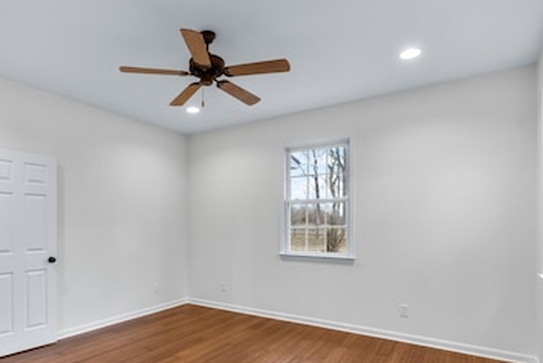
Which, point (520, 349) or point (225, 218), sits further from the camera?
point (225, 218)

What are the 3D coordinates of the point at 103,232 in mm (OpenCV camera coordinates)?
(-2112, 639, 4152)

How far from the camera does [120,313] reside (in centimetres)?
421

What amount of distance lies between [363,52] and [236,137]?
232 cm

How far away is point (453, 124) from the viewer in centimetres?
401

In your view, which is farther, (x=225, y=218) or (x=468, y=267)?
(x=225, y=218)

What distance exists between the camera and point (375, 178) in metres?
4.30

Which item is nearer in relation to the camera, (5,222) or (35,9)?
(35,9)

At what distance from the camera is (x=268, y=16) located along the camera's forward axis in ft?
8.79

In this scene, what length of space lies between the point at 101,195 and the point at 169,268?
5.10 feet

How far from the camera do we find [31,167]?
3.39m

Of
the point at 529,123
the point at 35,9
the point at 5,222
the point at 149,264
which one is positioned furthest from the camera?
the point at 149,264

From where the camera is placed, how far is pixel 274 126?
4.97 meters

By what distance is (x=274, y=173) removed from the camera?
4.90 m

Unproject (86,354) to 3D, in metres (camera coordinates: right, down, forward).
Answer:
(-1.81, 1.68, 3.06)

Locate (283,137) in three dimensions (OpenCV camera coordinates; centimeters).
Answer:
(10, -53, 490)

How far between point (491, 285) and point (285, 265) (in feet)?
7.08

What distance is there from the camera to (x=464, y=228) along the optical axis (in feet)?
12.6

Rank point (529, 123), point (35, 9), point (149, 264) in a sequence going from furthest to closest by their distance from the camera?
point (149, 264) > point (529, 123) > point (35, 9)

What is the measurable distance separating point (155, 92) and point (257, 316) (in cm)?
309

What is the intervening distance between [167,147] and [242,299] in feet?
8.13

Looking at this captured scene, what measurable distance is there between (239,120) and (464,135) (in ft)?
8.47

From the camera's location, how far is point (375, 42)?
10.4 ft
